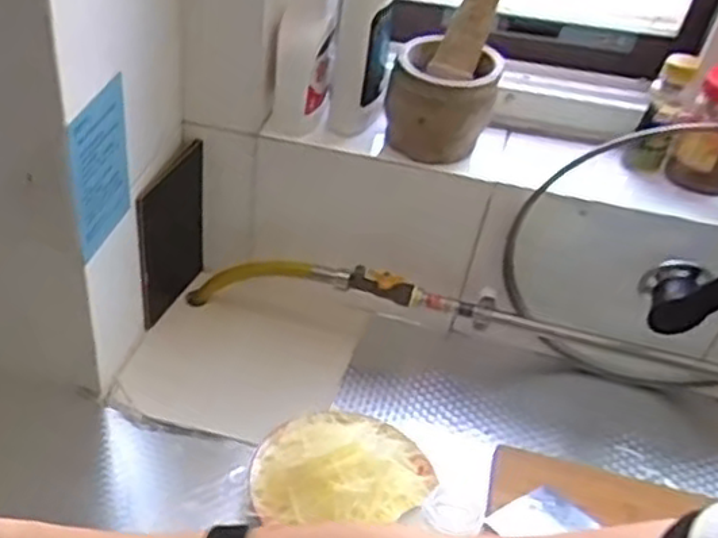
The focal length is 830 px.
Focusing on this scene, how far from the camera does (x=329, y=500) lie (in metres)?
0.763

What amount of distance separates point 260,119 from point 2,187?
29.1cm

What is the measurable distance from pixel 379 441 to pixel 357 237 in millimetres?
249

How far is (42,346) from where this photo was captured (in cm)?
88.4

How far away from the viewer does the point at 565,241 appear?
92.1 cm

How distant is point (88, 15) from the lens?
0.856m

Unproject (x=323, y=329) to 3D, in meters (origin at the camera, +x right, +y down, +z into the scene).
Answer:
(-0.045, 0.075, 1.039)

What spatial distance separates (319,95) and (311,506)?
0.419 metres

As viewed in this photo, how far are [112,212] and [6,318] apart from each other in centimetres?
19.3

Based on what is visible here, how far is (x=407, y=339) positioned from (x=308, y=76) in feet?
1.099

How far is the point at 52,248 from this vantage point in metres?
0.790

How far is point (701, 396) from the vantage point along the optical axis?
1.003m

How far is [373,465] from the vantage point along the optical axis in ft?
2.545

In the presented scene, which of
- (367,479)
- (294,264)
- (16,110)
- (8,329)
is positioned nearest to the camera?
(16,110)

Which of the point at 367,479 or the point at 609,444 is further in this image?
the point at 609,444

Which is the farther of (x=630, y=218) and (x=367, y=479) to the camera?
(x=630, y=218)

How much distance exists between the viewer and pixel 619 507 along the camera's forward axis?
85.9 cm

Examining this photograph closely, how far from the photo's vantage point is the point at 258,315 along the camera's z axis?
104.3cm

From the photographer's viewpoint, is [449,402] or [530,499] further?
[449,402]

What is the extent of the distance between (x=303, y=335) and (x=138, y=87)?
1.165ft

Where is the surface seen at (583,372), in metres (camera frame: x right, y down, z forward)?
(0.248, 0.123, 1.027)

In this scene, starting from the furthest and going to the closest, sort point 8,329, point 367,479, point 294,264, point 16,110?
point 294,264 → point 8,329 → point 367,479 → point 16,110

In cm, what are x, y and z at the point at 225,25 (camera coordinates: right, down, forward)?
(-13.7, -24.2, 85.8)
